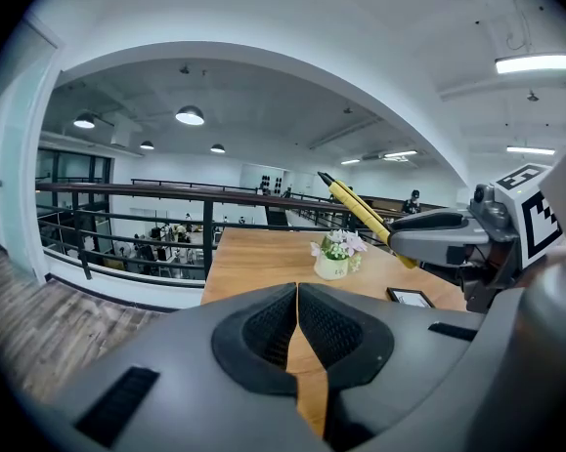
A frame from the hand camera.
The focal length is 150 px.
Q: How far apart are pixel (226,180) and pixel (326,111) in real space, point to point? Round it.
A: roughly 4.6 m
Q: Could you tell me how far apart pixel (396,177) and pixel (237,198) really are? Round it.
A: roughly 6.5 m
Q: Given pixel (226,180) and pixel (376,136), return the one farther from the camera.
A: pixel (226,180)
